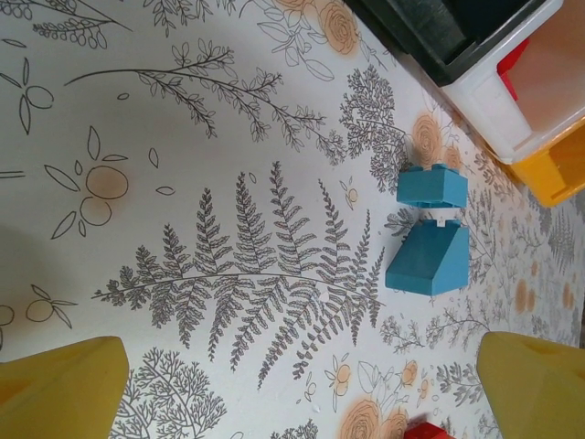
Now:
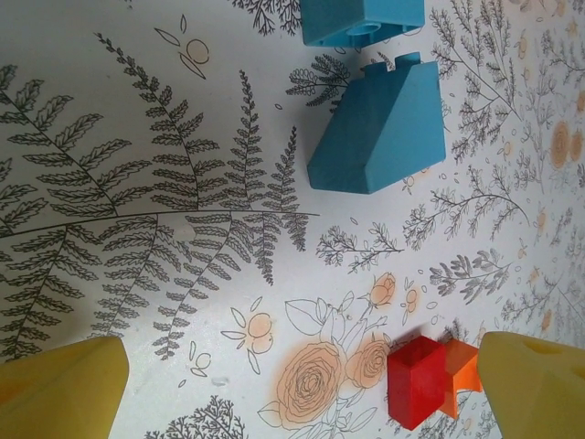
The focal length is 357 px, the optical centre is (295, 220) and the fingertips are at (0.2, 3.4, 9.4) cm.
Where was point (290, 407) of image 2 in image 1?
out of view
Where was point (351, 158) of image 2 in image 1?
[419, 272]
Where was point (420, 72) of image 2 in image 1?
[461, 231]
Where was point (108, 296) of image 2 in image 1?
[283, 325]
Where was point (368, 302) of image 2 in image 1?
[400, 379]
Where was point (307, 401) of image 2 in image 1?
out of view
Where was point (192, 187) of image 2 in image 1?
[334, 269]
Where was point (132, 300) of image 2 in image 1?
[292, 332]
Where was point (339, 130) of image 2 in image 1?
[407, 254]
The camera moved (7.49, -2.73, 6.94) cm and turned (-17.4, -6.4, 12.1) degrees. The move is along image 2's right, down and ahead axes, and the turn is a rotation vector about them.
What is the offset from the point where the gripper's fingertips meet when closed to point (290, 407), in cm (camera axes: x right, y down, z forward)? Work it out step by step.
Same point in image 1: out of view, so can't triangulate
Estimated depth ≈ 15.5 cm
Right of the camera = (x - centre x) · depth / focal length = (290 - 295) · 15.5 / 357 = -0.2 cm
Down from the camera = (y - centre y) · depth / focal length = (407 - 220) · 15.5 / 357 = 8.1 cm
From the fingertips = (right, down, depth) - fingertips = (-0.2, 8.1, 15.5) - (0.2, 3.4, 9.4) = (-0.4, 4.7, 6.1) cm
Between the fingers? no
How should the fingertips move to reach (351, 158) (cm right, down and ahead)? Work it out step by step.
Same point in image 1: (419, 272)
Lens distortion: small
With the camera's turn undone = (419, 272) rotated by (17.4, 6.4, -12.1) degrees = (465, 130)
Shift in x = 465 - 351 = 114 px
Pixels from centre = 465 - 295 = 170 px
Depth = (focal length · move right - pixels from centre · move ahead) / shift = (357 · 7.49 - 170 · 6.94) / 114 = (2673.93 - 1179.8) / 114 = 1494.13 / 114 = 13.1 cm
Right of the camera = (x - centre x) · depth / focal length = (351 - 295) · 13.1 / 357 = 2.1 cm
Down from the camera = (y - centre y) · depth / focal length = (158 - 220) · 13.1 / 357 = -2.3 cm
From the fingertips = (right, down, depth) - fingertips = (2.1, -2.3, 13.1) - (0.2, 3.4, 9.4) = (1.9, -5.7, 3.7) cm
Between the fingers? no
